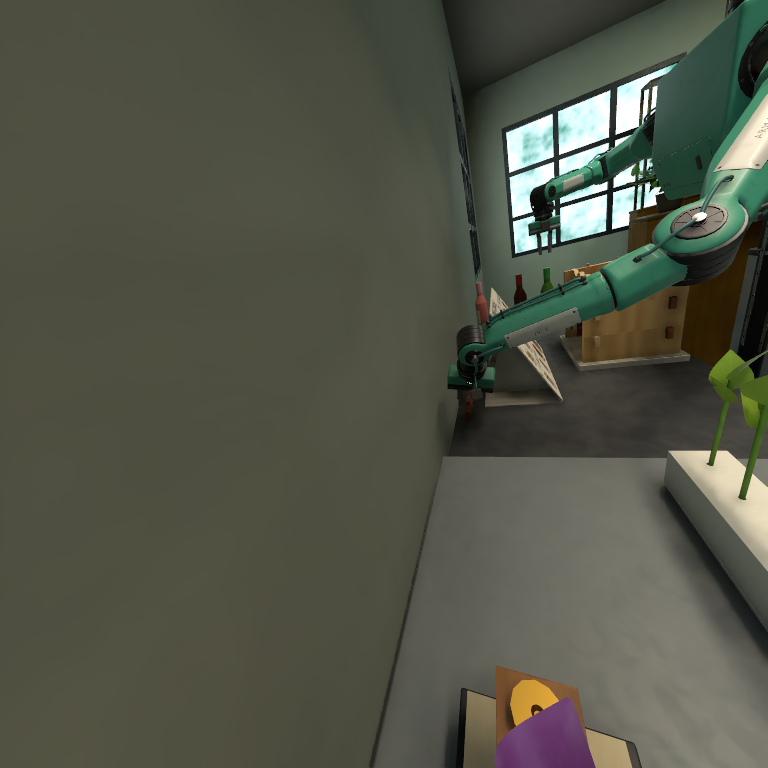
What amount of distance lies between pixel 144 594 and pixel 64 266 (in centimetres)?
15.6

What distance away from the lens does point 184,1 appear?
0.617ft

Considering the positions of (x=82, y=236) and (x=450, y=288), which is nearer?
(x=82, y=236)

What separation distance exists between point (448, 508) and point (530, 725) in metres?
0.411

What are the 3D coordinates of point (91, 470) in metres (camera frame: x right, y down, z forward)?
(-0.129, 0.038, 0.126)

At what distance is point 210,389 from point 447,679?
362mm

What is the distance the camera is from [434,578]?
0.383 meters

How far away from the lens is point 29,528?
10.8cm

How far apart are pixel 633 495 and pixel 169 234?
1.990 feet

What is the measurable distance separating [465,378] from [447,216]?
930 millimetres

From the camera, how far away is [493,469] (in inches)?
21.04

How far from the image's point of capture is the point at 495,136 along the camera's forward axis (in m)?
3.525

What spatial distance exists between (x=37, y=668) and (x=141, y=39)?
12.11 inches

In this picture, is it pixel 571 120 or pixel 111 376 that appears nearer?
pixel 111 376

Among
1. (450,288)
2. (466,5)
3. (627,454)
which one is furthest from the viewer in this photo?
(466,5)

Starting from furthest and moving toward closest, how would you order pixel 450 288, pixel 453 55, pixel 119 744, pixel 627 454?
pixel 453 55
pixel 450 288
pixel 627 454
pixel 119 744

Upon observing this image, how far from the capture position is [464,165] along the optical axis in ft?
8.844

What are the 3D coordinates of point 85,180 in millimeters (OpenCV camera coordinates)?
(-140, -95, 133)

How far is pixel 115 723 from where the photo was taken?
0.125m

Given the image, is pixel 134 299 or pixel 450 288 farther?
pixel 450 288

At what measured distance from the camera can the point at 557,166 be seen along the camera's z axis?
3.463m

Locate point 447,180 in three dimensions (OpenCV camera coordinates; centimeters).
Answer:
(30.7, -98.5, 137.5)

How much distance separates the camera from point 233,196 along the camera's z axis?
210 mm
